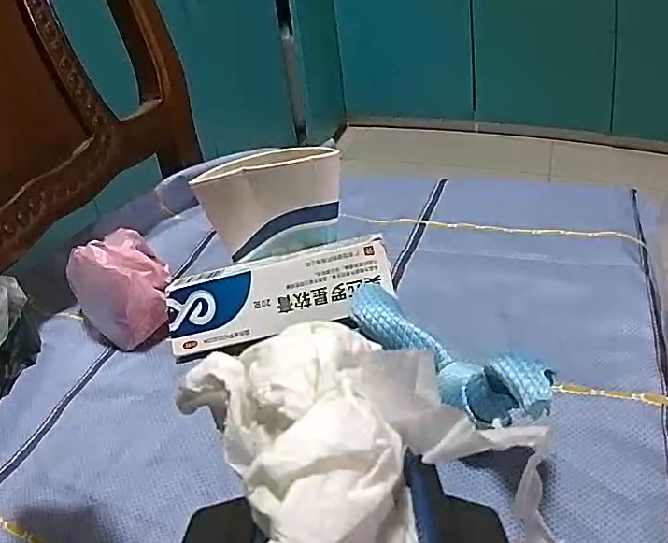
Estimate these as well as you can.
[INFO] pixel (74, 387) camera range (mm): 322
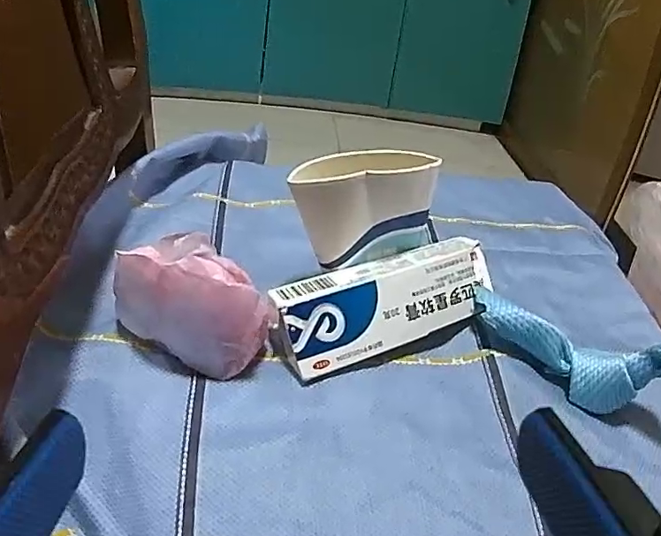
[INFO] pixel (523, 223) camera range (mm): 452
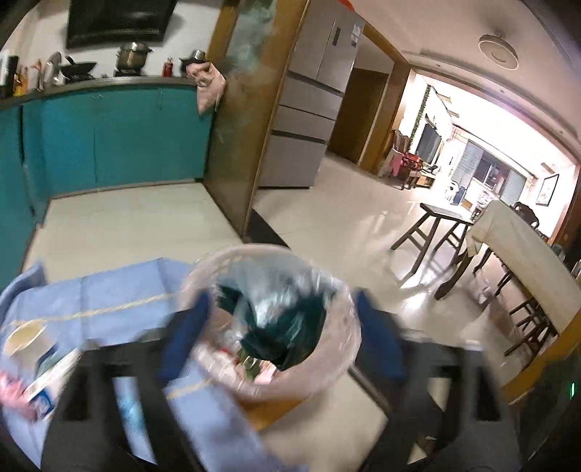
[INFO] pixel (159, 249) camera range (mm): 985
